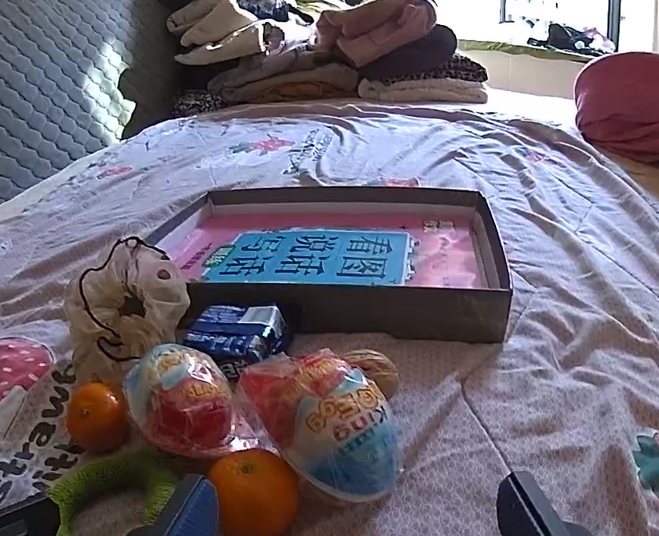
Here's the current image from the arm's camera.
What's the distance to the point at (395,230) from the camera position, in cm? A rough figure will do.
About 44 cm from the camera.

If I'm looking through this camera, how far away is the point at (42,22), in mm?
876 mm.

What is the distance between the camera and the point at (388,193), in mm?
About 483 mm.

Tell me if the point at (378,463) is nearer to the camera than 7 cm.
No.

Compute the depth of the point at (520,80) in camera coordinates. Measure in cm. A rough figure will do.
It's 263 cm away.

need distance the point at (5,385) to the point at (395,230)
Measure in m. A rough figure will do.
About 0.36 m.

